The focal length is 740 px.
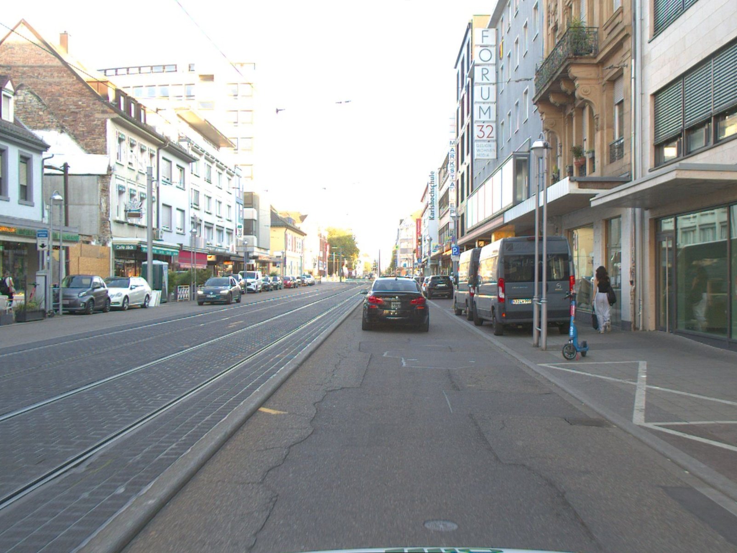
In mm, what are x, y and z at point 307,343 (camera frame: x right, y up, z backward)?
(-1329, -1383, -16223)

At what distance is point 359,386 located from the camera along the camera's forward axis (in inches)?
412

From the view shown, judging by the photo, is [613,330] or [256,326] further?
[256,326]

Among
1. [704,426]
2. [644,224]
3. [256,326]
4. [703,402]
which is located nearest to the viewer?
[704,426]

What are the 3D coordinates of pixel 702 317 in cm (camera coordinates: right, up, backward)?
(866, -102, -1893)

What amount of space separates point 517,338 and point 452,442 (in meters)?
12.1

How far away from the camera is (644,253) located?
1928 cm

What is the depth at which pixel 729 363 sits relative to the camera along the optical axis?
41.4 feet

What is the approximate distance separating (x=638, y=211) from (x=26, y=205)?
88.5 ft

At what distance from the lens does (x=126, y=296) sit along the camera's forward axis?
3437 cm

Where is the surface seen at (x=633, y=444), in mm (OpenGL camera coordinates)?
(2620, -1580, -7245)

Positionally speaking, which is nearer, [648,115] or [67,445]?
[67,445]

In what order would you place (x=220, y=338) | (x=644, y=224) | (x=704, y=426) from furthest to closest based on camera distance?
1. (x=644, y=224)
2. (x=220, y=338)
3. (x=704, y=426)

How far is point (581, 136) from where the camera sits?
2646cm

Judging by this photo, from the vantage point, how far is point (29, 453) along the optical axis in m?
6.23

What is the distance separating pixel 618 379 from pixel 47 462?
8305mm

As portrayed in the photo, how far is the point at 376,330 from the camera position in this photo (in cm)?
2148

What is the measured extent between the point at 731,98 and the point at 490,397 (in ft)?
29.6

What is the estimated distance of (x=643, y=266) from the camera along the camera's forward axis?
1922cm

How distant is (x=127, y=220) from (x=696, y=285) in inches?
1451

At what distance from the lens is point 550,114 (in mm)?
28066

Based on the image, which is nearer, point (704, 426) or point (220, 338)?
point (704, 426)

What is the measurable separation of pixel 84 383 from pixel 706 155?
42.3 ft
